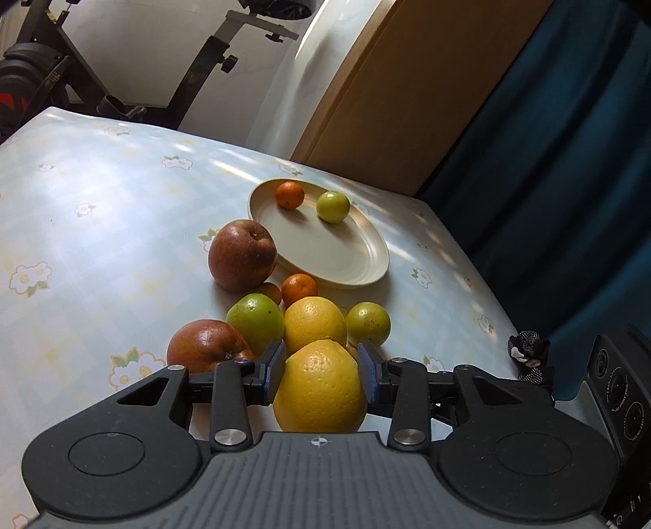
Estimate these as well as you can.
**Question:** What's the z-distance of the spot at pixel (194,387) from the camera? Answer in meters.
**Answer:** 0.090 metres.

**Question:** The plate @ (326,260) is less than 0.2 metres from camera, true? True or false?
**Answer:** False.

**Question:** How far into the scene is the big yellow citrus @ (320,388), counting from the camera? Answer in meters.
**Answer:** 0.140 metres.

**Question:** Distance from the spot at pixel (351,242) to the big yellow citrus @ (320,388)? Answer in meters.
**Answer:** 0.309 metres.

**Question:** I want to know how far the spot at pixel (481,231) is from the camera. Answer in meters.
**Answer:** 0.661 metres.

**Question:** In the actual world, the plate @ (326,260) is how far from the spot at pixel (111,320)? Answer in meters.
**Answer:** 0.255 metres.

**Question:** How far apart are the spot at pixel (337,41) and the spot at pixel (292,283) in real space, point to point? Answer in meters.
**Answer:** 0.609 metres.

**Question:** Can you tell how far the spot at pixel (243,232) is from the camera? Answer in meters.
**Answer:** 0.256 metres.

